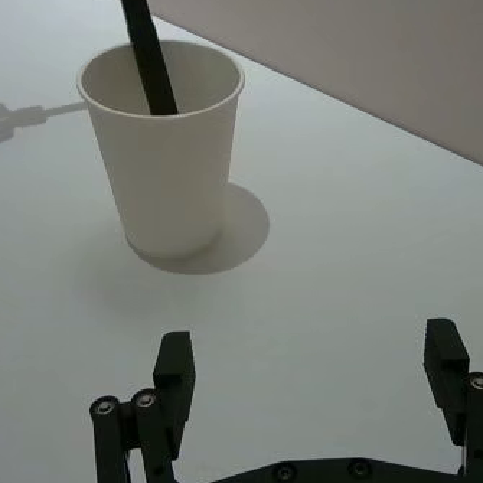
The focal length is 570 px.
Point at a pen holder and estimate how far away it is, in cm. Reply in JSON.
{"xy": [172, 165], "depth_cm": 30.6}
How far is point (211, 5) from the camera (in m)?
0.594
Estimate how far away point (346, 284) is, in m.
0.365
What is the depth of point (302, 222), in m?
0.407
